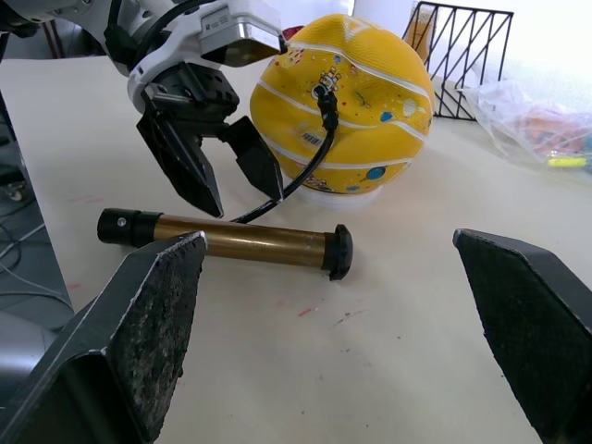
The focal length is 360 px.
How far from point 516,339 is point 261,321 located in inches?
7.66

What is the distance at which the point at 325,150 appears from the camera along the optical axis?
309 mm

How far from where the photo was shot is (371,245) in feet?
1.057

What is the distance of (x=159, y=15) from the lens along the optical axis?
0.779ft

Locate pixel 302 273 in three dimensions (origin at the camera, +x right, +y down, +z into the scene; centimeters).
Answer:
(0.5, 4.4, 29.0)

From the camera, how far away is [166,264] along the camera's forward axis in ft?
0.244

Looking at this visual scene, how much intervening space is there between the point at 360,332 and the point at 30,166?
382 mm

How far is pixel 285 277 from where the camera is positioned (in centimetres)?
28.5

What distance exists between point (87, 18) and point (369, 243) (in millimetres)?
278

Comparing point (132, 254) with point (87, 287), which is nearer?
point (132, 254)

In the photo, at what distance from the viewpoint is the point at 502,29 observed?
69.0 centimetres

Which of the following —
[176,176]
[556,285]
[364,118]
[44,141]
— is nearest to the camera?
[556,285]

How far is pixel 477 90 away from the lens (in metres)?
0.487

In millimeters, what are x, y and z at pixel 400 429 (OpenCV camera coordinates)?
(58, 118, 199)

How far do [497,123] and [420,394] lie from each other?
1.441ft

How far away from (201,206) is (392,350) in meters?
0.155

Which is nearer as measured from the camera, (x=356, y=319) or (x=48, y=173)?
(x=356, y=319)

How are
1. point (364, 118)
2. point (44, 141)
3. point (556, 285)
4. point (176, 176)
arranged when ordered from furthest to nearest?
point (44, 141) > point (364, 118) > point (176, 176) > point (556, 285)

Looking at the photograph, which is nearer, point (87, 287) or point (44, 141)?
point (87, 287)

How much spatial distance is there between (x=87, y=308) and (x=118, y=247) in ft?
0.851

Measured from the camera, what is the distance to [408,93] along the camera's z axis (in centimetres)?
30.5

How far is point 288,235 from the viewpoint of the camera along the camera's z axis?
280 mm

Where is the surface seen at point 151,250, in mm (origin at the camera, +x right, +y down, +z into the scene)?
(-31, 7, 76)
